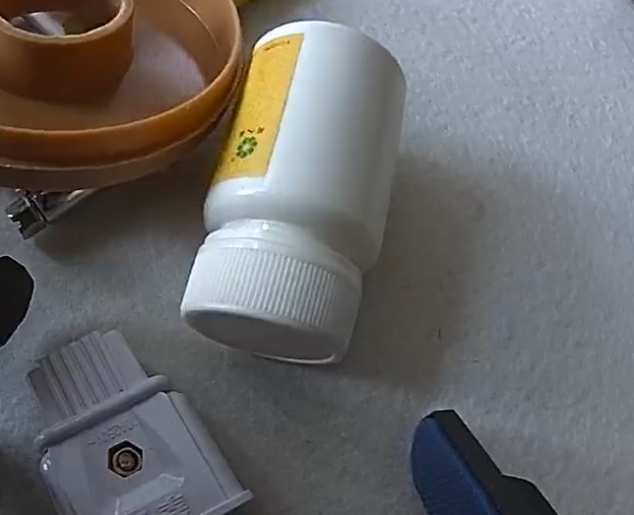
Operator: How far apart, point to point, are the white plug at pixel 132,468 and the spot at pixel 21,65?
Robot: 7.9 cm
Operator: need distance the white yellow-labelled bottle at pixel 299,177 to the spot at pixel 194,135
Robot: 2.4 cm
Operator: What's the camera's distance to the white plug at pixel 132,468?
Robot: 9.4 cm
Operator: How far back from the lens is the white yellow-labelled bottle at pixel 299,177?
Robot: 10.1 cm
